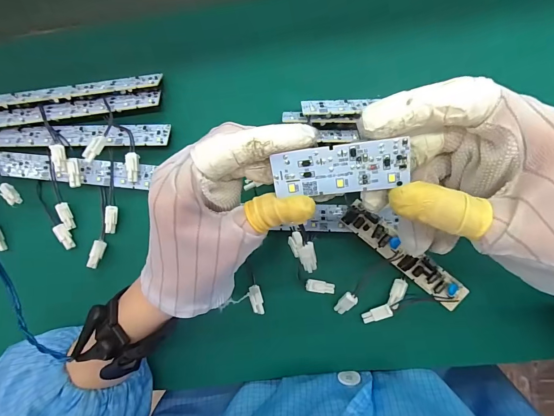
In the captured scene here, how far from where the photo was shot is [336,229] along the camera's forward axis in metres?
0.296

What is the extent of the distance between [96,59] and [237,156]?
60.9cm

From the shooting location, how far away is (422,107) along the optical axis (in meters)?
0.140

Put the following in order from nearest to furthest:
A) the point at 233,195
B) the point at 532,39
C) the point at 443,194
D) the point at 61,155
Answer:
the point at 443,194, the point at 233,195, the point at 61,155, the point at 532,39

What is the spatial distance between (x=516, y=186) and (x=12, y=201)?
38.0cm

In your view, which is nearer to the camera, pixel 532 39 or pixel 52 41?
pixel 532 39

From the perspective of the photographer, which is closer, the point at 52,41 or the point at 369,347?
the point at 369,347

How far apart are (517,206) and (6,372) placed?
1.155 feet

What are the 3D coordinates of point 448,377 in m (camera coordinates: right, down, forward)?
(0.197, 0.195, 0.383)

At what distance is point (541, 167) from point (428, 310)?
18.9 cm

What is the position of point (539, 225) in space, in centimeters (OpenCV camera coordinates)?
(11.2, 0.7, 14.4)

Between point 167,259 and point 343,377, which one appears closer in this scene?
point 167,259

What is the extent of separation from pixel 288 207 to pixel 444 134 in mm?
83

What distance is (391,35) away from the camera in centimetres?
52.1

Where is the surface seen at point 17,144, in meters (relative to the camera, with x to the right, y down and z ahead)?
(-0.260, -0.064, 0.312)

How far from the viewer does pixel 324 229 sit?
29.6 centimetres

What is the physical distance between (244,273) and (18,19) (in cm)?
55.6

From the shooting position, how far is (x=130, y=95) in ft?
1.016

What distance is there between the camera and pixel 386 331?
0.970 ft

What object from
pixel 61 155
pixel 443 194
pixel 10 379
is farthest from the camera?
pixel 61 155

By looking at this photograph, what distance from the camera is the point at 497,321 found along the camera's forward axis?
0.969 ft

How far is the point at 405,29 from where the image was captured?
50.8cm

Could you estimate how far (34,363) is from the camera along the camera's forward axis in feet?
0.816
